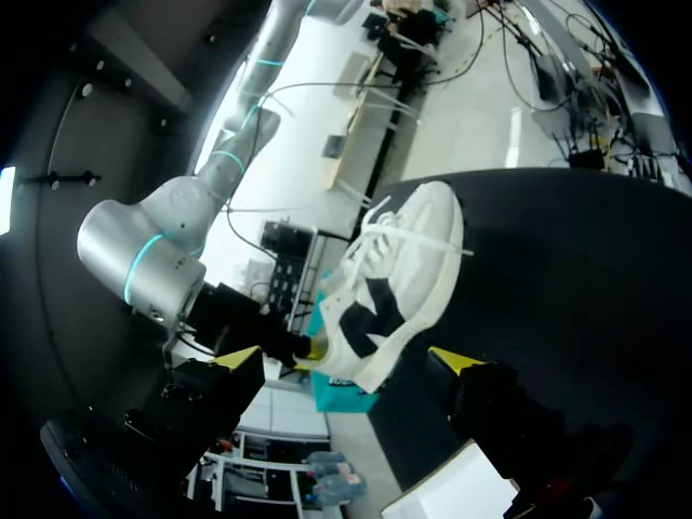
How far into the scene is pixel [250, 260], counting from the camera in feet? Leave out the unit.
9.2
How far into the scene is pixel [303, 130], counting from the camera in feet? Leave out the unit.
9.1
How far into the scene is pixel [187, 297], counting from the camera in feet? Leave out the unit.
0.7
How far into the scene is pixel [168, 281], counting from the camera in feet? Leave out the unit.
0.6
